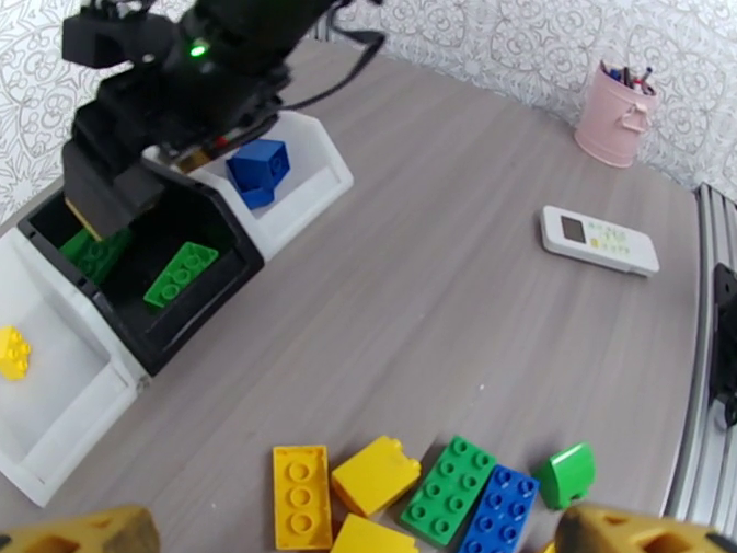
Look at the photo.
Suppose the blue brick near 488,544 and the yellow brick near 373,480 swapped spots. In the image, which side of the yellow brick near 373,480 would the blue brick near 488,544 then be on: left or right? left
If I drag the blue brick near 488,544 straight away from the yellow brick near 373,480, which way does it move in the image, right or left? right
